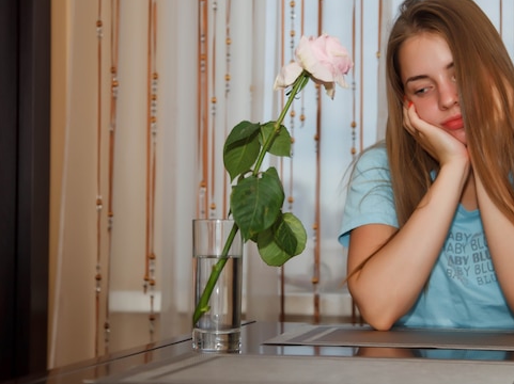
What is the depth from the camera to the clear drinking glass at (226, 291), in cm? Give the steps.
Edges: (217, 219), (217, 351)
Physical span across the line of sight ≈ 15.0 cm
Span in the image = 351 - 219 = 132 px
Focal length ≈ 890 px
Depth = focal length · physical span / span in the image = 890 · 15.0 / 132 = 101.1 cm
